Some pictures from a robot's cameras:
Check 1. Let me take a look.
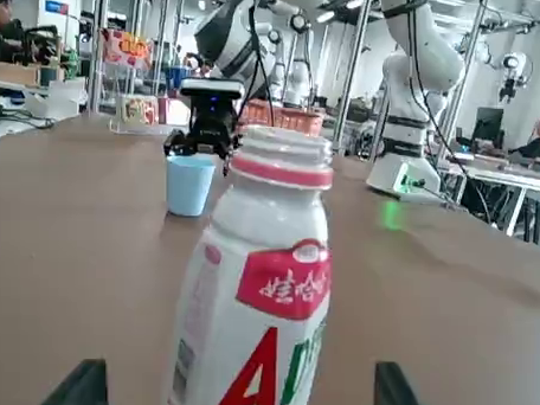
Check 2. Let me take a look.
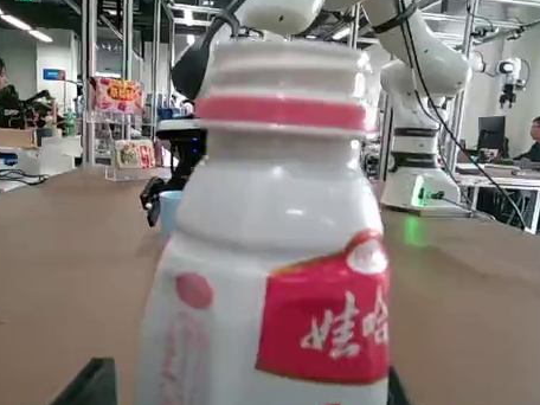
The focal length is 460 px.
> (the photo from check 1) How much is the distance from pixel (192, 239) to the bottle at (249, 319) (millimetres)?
460
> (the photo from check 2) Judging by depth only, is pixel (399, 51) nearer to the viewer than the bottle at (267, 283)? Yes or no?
No.
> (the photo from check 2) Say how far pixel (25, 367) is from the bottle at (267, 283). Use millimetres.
315
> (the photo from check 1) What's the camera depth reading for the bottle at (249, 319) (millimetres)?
171
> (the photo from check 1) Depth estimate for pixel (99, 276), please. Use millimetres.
463
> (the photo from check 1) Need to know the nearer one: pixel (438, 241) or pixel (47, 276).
pixel (47, 276)
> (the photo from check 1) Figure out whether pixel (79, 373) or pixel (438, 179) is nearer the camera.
pixel (79, 373)
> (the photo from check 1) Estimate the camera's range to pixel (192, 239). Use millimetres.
621
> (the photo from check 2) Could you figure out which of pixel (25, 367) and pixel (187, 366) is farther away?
pixel (25, 367)
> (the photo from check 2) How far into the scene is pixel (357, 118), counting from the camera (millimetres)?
92
